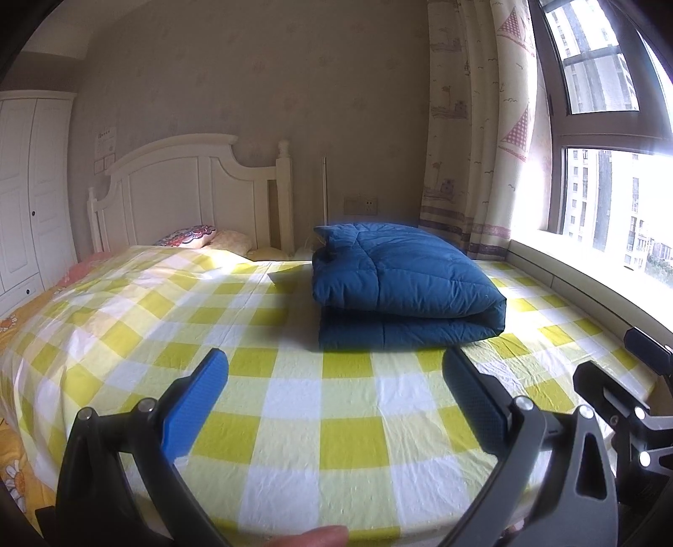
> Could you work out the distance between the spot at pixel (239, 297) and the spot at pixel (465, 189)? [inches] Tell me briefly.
Best guess: 36.5 inches.
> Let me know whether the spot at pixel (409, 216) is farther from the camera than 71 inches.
No.
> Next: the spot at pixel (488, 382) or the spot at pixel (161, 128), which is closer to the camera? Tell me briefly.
The spot at pixel (488, 382) is nearer the lens.
